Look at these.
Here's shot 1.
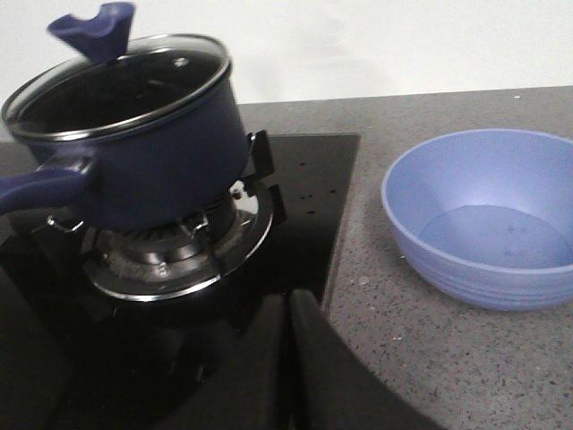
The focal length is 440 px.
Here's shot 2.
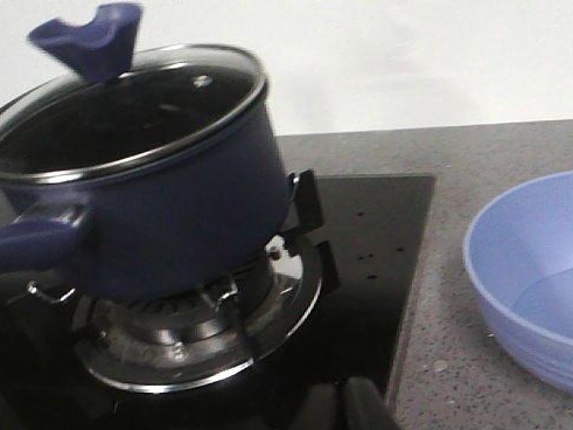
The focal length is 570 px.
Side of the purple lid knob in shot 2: left.
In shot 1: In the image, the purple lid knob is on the left.
